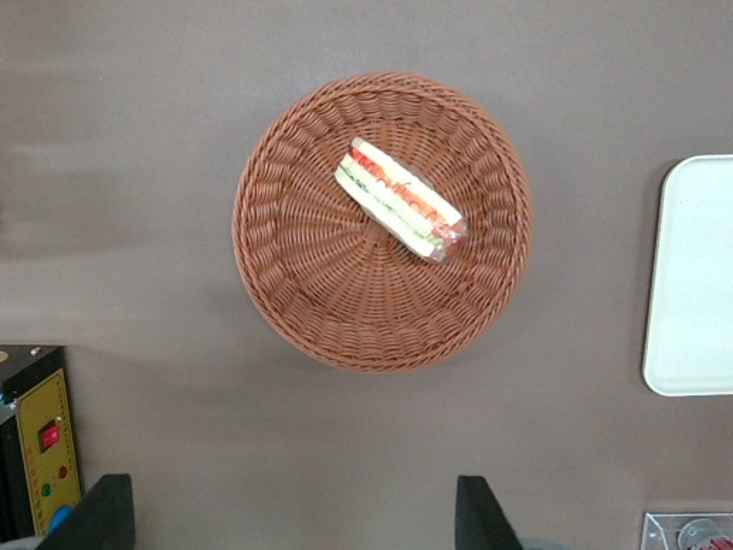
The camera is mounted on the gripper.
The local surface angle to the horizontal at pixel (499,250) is 56 degrees.
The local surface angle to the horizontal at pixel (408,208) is 46 degrees.
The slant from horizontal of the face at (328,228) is 2 degrees.
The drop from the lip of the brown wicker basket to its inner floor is 4.5 cm.
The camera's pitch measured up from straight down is 11 degrees.
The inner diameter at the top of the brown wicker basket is 27.4 cm.
